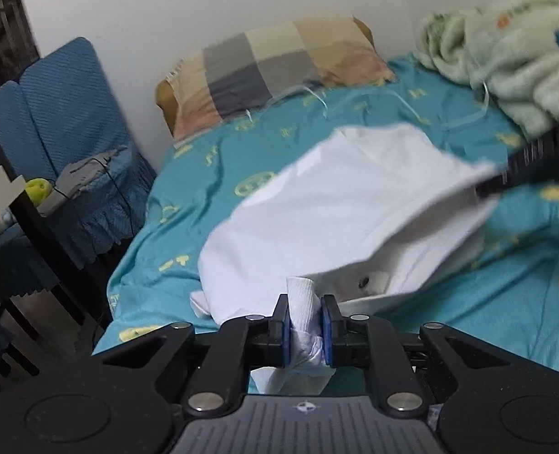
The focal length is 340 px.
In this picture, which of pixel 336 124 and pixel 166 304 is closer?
pixel 166 304

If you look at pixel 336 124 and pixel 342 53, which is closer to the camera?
pixel 336 124

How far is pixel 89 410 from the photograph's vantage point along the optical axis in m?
0.053

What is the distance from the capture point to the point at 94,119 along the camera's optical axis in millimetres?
1184

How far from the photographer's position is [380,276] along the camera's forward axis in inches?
9.28

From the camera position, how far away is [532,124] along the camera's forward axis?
37.5 cm

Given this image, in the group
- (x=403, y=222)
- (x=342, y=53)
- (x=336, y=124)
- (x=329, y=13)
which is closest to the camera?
(x=403, y=222)

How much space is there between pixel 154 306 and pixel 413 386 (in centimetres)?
38.1

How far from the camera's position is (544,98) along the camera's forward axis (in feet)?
1.103

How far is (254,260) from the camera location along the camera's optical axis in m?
0.266

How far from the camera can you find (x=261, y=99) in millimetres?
978

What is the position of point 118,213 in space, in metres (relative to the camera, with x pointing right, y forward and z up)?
(-0.524, 1.018, 0.042)

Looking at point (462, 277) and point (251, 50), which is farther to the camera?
point (251, 50)

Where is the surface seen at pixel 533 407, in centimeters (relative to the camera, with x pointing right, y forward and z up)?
(5.0, 4.7, -3.7)

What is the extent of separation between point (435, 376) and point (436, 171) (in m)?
0.235

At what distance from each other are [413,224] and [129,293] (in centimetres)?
39.2

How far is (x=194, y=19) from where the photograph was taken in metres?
1.115

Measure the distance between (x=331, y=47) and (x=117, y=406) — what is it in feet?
3.775

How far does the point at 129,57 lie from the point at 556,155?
141.6 cm

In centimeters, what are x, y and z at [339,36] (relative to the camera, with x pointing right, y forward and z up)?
(19.4, 102.6, 65.3)

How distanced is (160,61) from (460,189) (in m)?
1.292

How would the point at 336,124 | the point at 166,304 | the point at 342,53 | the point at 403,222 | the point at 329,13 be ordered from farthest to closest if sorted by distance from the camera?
the point at 329,13 → the point at 342,53 → the point at 336,124 → the point at 166,304 → the point at 403,222

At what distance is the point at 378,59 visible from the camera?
39.00 inches
